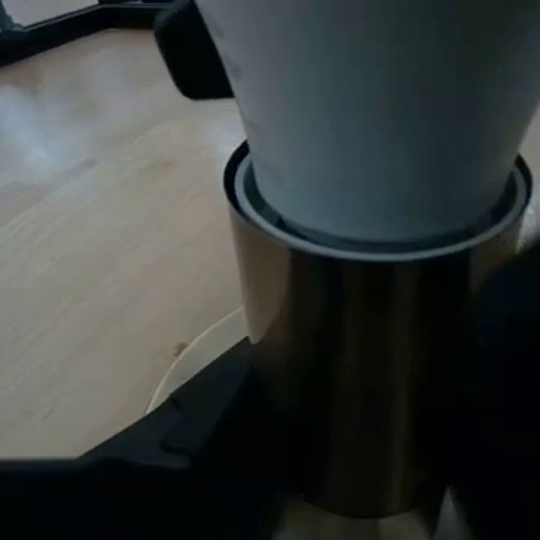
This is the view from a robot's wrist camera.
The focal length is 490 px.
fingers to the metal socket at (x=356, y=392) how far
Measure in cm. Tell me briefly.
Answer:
The distance separating the metal socket at (x=356, y=392) from the fingertips is 3.5 centimeters.
